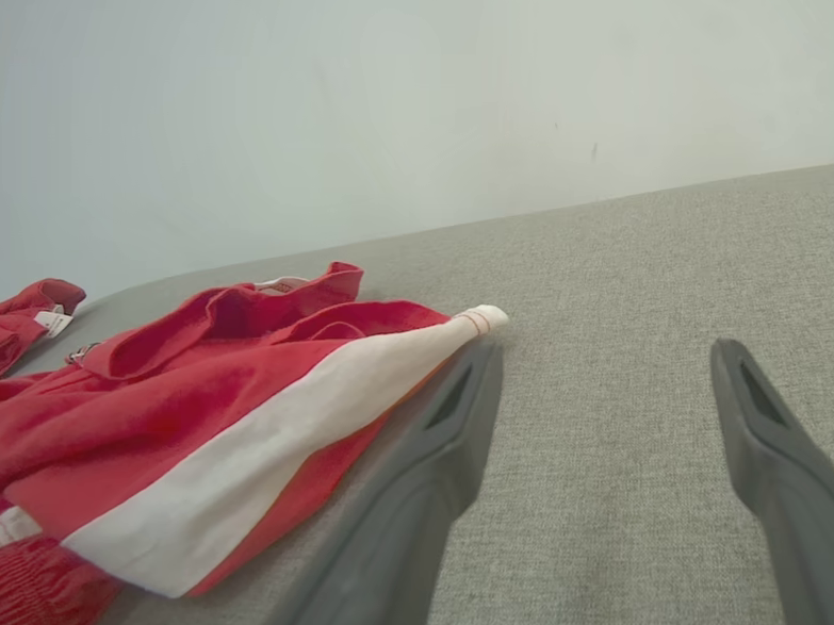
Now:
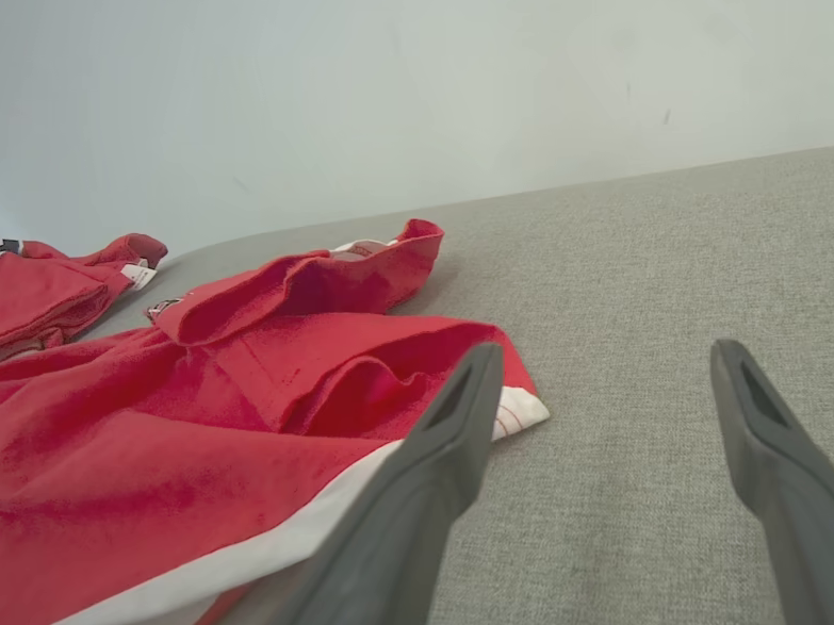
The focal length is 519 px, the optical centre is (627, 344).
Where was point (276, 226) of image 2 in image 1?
[203, 264]
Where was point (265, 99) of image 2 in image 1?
[189, 137]
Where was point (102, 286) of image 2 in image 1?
[13, 336]
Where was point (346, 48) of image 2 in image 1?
[271, 86]
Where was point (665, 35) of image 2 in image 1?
[586, 73]
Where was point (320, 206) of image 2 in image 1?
[249, 242]
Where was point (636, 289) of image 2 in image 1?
[547, 320]
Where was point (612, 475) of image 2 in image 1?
[512, 503]
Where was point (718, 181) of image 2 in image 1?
[633, 213]
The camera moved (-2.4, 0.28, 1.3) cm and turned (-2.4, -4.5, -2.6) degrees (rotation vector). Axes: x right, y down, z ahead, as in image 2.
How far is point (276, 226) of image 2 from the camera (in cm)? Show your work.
In image 1: (203, 264)
Lens distortion: too large to triangulate
Depth: about 71.9 cm
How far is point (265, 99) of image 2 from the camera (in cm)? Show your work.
In image 1: (189, 137)
Lens distortion: too large to triangulate
Depth: about 61.0 cm
